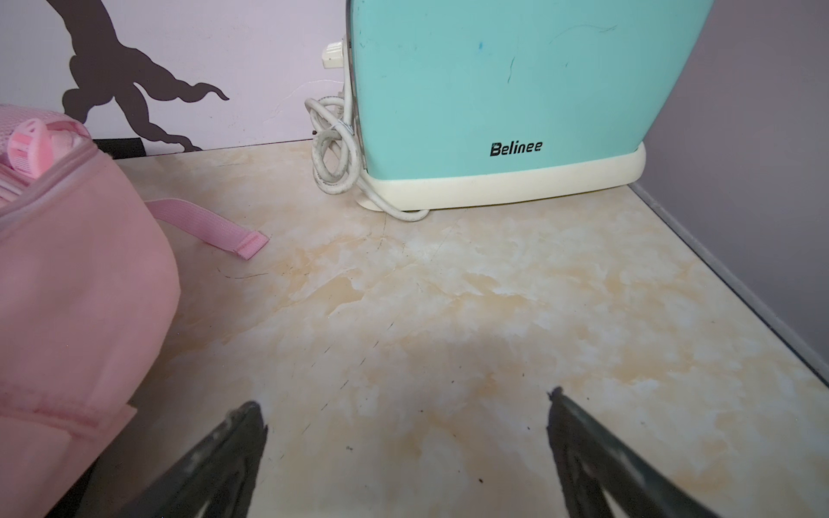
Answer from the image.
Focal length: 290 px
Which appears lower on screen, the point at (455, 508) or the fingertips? The point at (455, 508)
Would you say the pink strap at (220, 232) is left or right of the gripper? Left
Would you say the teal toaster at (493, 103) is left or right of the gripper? Right
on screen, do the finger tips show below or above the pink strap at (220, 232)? Below
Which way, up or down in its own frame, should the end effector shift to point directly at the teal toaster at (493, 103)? Up
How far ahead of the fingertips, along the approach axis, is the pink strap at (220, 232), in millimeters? 187 millimeters
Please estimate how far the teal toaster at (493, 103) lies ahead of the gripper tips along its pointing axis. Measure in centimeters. 18.1 centimeters
